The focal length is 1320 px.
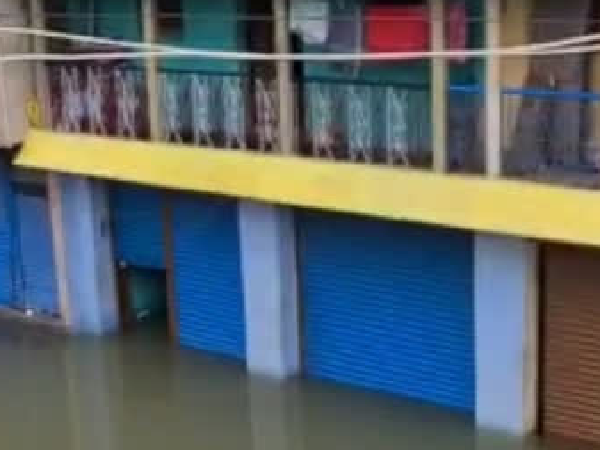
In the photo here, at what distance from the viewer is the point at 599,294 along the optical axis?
39.5 feet

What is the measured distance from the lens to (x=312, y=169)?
1306cm

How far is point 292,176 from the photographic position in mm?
13184

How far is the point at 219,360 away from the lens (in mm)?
15194

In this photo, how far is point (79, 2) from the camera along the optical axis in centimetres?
1538

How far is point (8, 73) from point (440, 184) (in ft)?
18.5

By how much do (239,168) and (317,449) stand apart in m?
2.96

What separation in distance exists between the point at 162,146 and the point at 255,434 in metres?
3.24

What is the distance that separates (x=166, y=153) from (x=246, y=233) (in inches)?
47.8

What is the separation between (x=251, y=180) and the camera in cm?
1343

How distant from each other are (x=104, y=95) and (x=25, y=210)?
86.3 inches

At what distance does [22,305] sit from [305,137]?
17.1ft

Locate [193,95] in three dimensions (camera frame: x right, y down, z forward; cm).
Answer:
(-117, -142, 1442)

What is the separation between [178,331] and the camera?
15623 millimetres

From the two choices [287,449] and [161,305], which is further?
[161,305]

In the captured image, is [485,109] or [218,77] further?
[218,77]

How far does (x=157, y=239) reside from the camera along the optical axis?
51.0 ft

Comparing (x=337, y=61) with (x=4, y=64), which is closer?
(x=337, y=61)

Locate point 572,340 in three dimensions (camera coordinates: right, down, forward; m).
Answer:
(2.54, 1.08, 12.29)

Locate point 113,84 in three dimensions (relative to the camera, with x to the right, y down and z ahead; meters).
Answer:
(-2.13, -1.60, 15.02)

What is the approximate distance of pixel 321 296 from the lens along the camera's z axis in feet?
46.6
